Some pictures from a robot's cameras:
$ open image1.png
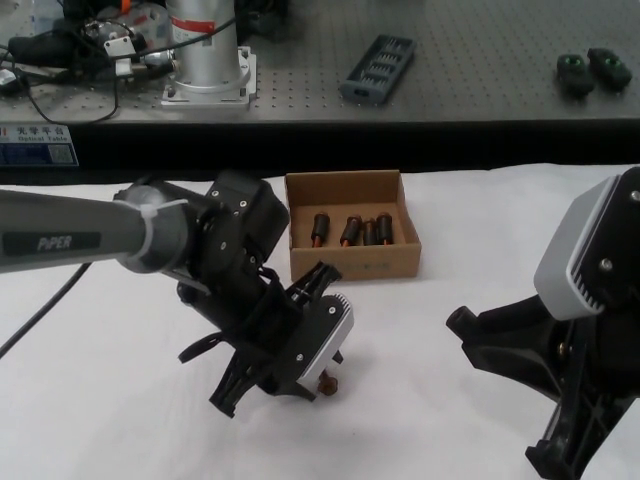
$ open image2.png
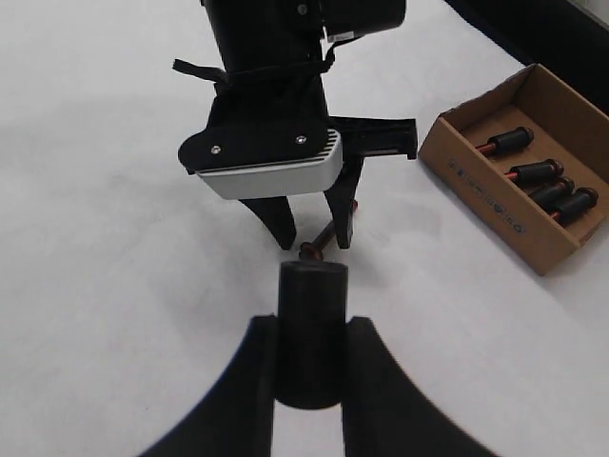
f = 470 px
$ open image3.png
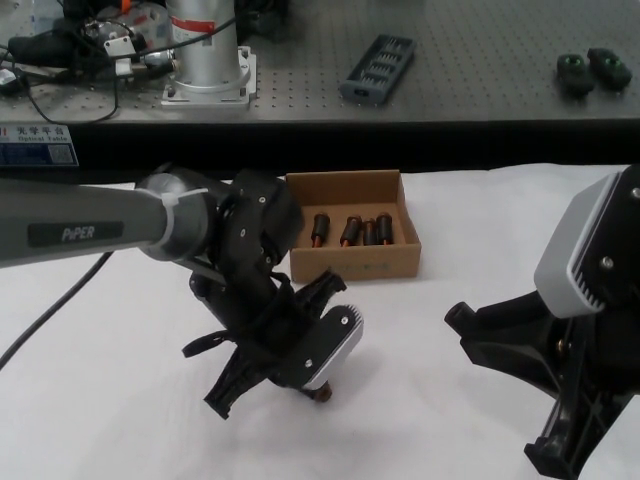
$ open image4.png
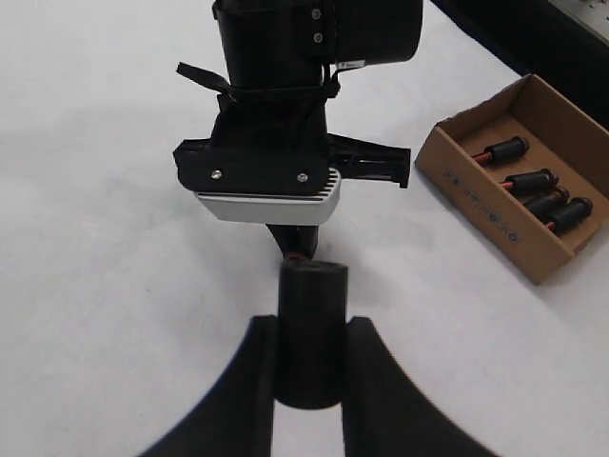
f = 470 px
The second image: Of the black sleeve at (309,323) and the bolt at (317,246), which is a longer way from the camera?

The farther one is the bolt.

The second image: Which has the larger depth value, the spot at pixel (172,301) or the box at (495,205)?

The box at (495,205) is farther.

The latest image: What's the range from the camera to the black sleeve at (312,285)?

It's 11.1cm away.

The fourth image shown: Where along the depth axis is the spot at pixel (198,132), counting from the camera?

39.6cm.

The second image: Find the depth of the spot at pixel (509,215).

That's 36.4cm.

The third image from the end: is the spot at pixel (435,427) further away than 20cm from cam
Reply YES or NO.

NO

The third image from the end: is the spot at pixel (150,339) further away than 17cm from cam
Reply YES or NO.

YES

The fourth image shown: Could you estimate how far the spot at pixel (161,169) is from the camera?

The spot at pixel (161,169) sits about 37.1cm away.

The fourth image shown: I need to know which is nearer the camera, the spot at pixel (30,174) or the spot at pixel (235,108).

The spot at pixel (235,108).

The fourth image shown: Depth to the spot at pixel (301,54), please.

Its depth is about 22.6cm.

